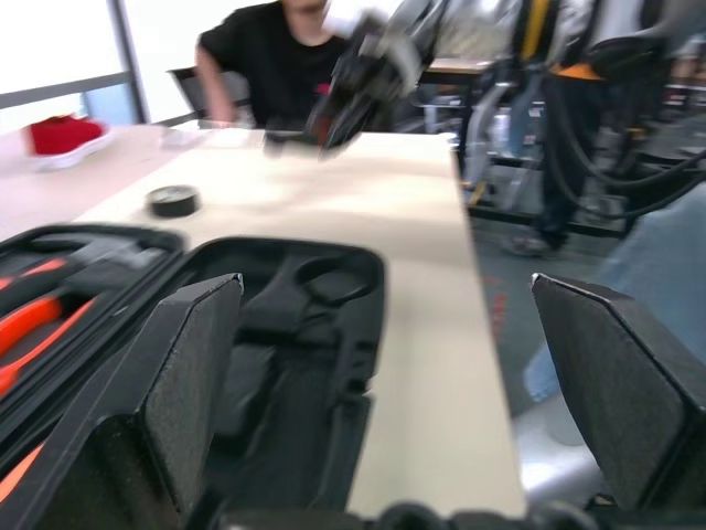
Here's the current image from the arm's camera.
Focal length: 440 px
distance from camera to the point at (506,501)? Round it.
7in
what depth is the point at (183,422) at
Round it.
3in
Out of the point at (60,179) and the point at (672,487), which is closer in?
the point at (672,487)
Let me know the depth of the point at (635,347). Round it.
3in
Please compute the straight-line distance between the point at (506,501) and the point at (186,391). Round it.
6in
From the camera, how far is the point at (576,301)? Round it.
3in
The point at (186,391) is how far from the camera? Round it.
3in
